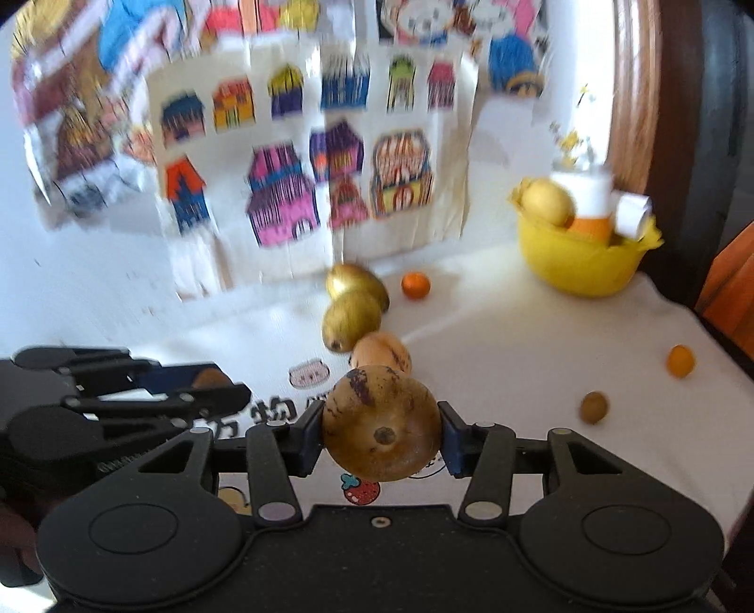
1. Pulled directly away from the camera, would the pale fruit at <381, 420> lead the way ahead of the small orange fruit at <414, 284>?
A. no B. yes
A
2. Working up from the photo's lower edge, would the small orange fruit at <414, 284> be met sooner than the pale fruit at <381, 420>?
A. no B. yes
A
